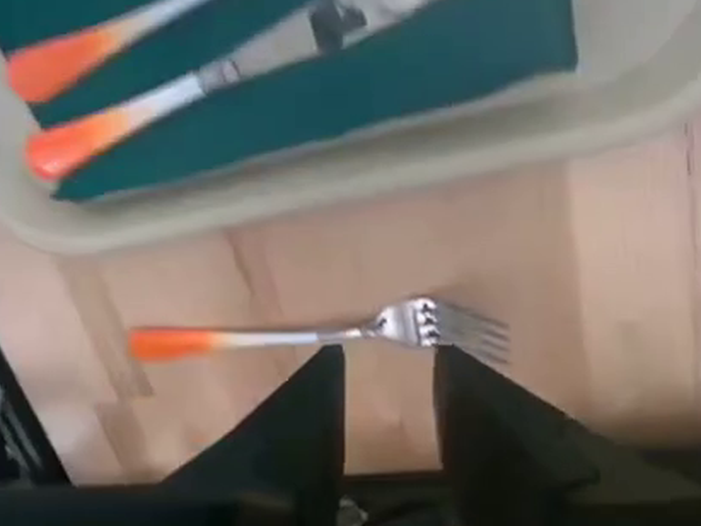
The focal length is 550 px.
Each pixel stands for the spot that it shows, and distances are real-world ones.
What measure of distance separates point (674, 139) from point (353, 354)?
16.7 cm

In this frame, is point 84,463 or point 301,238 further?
point 84,463

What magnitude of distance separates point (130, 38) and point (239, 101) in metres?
0.05

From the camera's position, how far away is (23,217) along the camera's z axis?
0.26 metres

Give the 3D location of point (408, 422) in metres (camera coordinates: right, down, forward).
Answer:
(0.030, 0.083, 0.287)

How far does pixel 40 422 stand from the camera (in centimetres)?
34.2

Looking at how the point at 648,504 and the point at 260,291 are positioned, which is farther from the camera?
the point at 260,291

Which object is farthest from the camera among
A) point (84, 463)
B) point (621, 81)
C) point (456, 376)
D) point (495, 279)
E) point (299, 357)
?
point (84, 463)

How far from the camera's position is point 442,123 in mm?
219

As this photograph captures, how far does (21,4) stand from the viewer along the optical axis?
0.23m

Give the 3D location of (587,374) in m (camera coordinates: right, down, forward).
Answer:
(0.110, 0.052, 0.257)

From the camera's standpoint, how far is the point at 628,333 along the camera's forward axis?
0.25m

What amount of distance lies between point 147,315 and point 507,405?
0.829 feet

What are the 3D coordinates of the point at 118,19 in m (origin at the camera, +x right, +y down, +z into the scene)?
(-0.097, -0.101, 0.229)

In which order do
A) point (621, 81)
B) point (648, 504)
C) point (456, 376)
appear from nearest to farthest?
point (648, 504)
point (456, 376)
point (621, 81)

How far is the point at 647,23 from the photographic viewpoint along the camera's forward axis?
0.20 meters

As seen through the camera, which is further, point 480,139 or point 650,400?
point 650,400

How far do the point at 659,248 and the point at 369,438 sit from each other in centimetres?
16.7

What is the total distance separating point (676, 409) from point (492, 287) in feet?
0.34

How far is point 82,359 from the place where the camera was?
1.034 ft

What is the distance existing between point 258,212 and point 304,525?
188 millimetres

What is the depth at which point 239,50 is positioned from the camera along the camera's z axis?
0.22 meters

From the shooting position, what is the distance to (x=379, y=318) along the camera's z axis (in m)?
0.27
